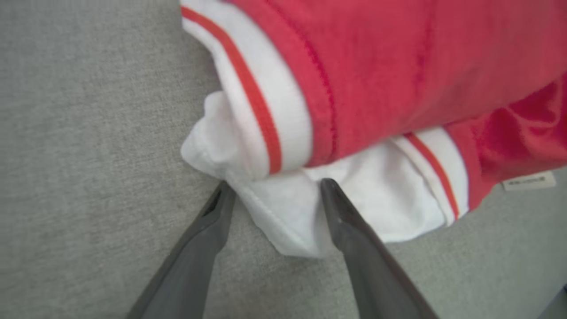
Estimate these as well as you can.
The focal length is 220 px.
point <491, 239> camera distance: 5 in.
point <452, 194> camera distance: 4 in.
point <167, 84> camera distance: 4 in.
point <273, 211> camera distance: 3 in.
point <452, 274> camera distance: 5 in.
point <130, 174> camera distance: 3 in.
